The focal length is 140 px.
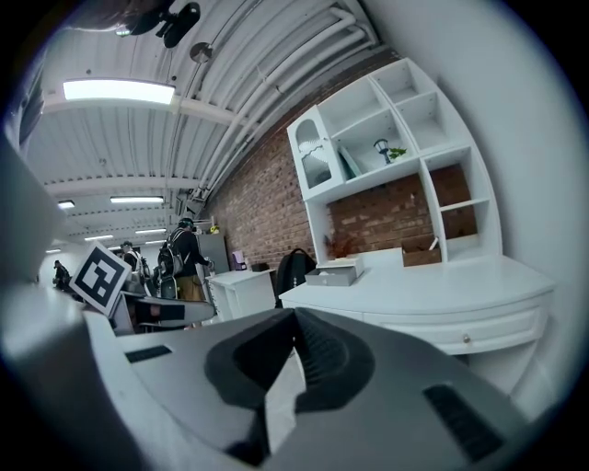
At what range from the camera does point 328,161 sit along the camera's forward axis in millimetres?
764

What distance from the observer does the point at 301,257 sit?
1.019m

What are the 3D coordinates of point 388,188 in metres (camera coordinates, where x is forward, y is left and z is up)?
(0.822, -0.638, 0.328)

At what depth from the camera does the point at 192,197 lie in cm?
286.0

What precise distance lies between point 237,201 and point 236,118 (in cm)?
124.2

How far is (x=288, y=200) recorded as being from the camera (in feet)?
4.741

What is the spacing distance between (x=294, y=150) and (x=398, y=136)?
71.4 centimetres

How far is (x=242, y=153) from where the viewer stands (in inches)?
76.74

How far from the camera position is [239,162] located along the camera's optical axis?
6.889ft

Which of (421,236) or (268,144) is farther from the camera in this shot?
(268,144)

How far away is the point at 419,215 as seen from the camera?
712mm

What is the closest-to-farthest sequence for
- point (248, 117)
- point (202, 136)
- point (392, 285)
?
point (392, 285) < point (248, 117) < point (202, 136)

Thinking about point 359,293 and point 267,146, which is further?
point 267,146

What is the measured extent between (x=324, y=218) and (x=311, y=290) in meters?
0.577

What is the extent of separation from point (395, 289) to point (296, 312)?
1.635 feet

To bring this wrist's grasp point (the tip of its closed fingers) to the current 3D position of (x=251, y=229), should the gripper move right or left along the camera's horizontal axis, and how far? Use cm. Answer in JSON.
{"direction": "left", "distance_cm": 62.8}

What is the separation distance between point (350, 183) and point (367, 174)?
0.112 m

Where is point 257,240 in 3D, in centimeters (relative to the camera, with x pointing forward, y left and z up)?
(188.4, 53.2, -6.5)

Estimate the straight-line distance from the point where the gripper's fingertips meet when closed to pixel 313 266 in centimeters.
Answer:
91.9

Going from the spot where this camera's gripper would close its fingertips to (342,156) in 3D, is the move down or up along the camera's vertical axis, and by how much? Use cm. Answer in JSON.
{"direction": "up", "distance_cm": 53.8}

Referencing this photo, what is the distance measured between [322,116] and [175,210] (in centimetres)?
473.0

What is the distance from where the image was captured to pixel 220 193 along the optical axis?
8.938ft

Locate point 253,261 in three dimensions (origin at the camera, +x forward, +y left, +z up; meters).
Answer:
(1.992, 0.623, -0.384)

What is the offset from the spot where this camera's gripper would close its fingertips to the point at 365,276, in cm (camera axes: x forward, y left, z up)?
(54.1, -36.3, -15.3)

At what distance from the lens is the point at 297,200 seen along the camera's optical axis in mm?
1364

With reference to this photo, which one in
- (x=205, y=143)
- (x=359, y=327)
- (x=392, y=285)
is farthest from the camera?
(x=205, y=143)

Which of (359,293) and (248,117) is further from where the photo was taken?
(248,117)
